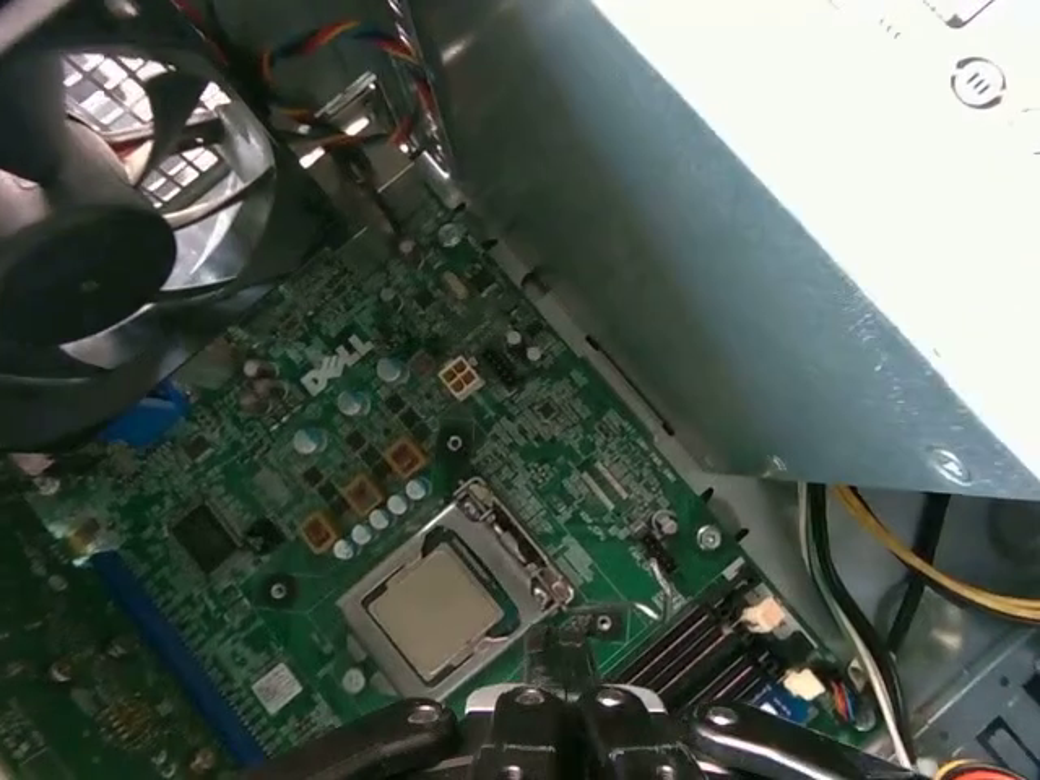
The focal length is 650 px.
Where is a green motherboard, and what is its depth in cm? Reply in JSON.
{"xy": [398, 377], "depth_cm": 21.6}
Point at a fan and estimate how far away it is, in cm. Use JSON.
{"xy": [106, 307], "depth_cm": 13.0}
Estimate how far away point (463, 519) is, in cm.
20.8
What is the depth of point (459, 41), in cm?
12.7
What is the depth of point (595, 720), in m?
0.101
